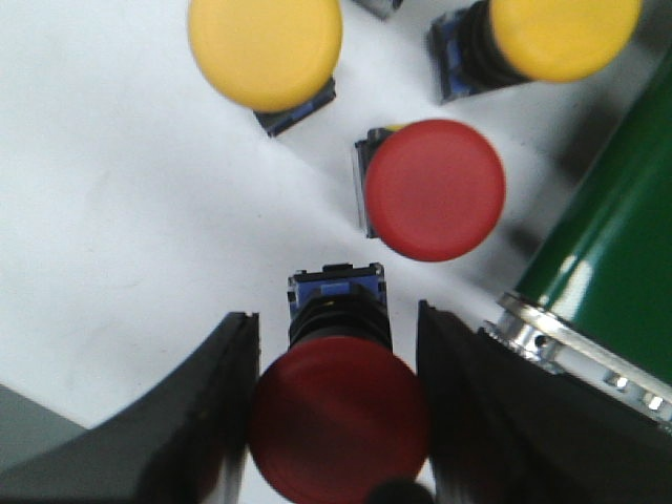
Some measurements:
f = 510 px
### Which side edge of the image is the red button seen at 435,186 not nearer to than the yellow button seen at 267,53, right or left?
Left.

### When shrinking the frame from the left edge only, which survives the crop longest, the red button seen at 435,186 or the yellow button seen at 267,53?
The red button.

